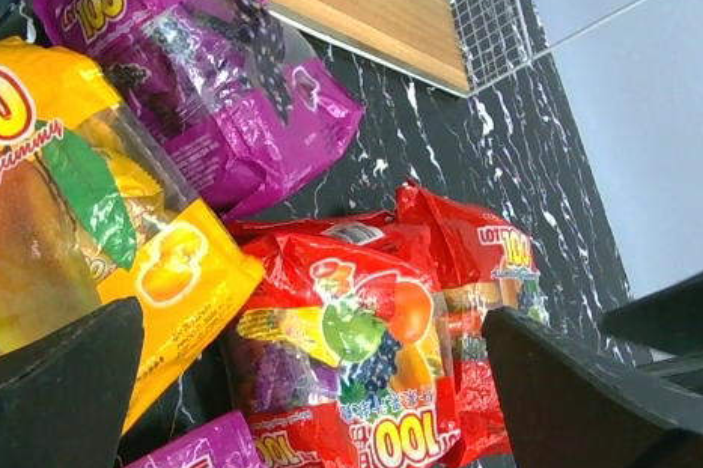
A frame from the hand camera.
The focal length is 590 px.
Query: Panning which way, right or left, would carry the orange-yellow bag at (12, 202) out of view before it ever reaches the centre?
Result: right
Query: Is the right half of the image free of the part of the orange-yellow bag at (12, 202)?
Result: yes
